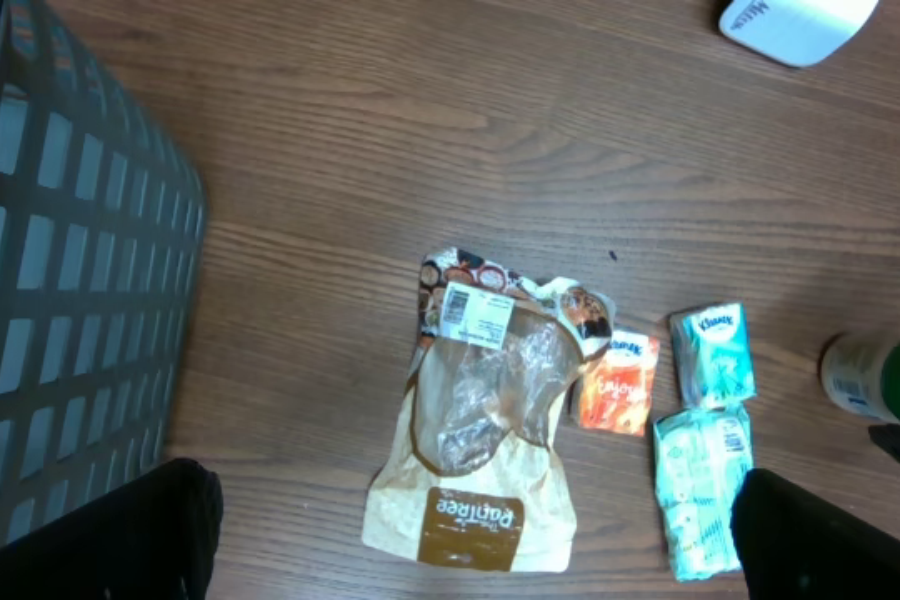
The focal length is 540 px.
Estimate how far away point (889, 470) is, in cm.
44.3
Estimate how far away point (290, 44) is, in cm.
40.1
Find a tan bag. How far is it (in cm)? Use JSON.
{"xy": [467, 500], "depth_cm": 37.5}
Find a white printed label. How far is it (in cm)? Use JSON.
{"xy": [475, 317], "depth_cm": 37.6}
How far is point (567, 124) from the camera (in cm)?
42.0
